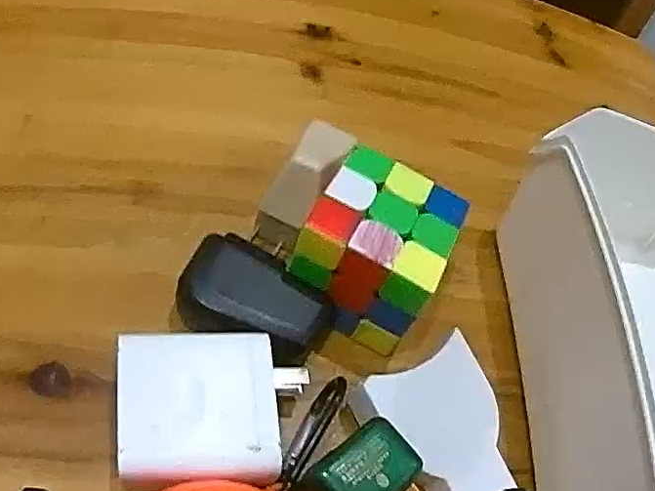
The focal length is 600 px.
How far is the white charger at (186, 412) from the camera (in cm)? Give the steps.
Actual size ≈ 5.5 cm
Edges: (113, 412), (277, 412)
Size in the image = 277 - 113 = 164 px
Depth = focal length * actual size / size in the image = 600 * 5.5 / 164 = 20.1 cm
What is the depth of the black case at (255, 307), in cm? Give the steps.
Actual size ≈ 6.0 cm
Edges: (184, 265), (317, 344)
Size in the image = sqrt((317 - 184)^2 + (344 - 265)^2) = 155 px
Depth = focal length * actual size / size in the image = 600 * 6.0 / 155 = 23.2 cm
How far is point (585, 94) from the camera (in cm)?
39.7
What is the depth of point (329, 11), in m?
0.376
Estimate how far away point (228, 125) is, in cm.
30.3
